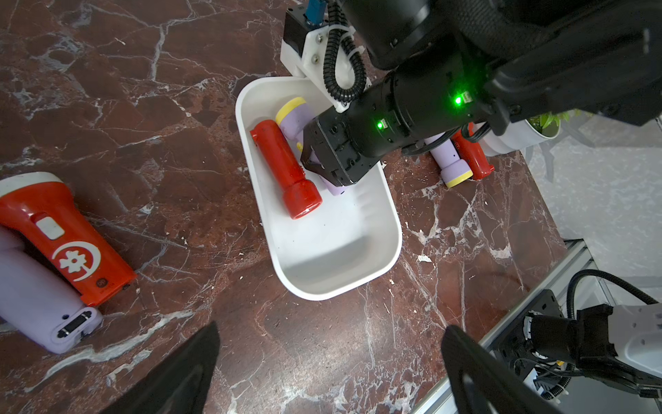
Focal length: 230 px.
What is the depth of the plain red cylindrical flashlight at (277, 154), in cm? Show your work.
Physical size ≈ 12.3 cm
Opposite edges: (260, 122), (309, 213)
Size in the image = √((309 - 260)² + (213 - 122)²) = 103 px
Depth = focal length · physical size / size in the image = 230 · 12.3 / 103 = 27.5 cm
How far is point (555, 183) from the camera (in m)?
0.582
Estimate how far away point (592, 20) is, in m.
0.086
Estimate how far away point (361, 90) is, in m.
0.197
